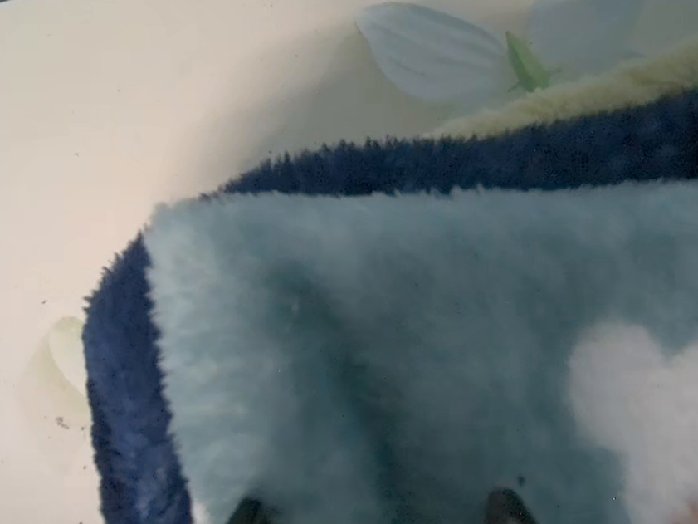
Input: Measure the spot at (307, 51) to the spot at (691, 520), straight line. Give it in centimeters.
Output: 18.3 cm
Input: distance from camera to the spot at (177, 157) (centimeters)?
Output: 22.1 cm
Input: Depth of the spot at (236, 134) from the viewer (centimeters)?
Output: 21.7 cm
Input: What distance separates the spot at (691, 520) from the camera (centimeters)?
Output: 9.8 cm
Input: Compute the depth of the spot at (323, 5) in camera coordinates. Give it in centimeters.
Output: 21.7 cm
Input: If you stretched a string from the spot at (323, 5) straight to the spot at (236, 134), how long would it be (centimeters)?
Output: 6.0 cm
